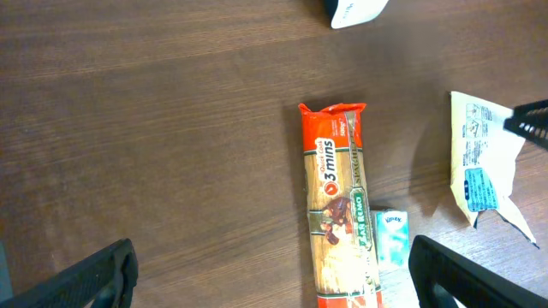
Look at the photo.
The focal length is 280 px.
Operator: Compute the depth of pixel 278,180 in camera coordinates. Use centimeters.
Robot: It's about 38.2 centimeters away.
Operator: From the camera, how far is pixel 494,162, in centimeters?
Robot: The depth is 40.5 centimeters.
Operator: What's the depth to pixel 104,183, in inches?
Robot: Somewhere near 13.4 inches.
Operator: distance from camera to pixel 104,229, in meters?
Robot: 0.333 meters from the camera.
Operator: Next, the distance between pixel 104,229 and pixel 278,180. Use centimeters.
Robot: 22.3 centimeters
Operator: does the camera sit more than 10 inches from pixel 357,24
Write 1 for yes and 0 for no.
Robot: 1
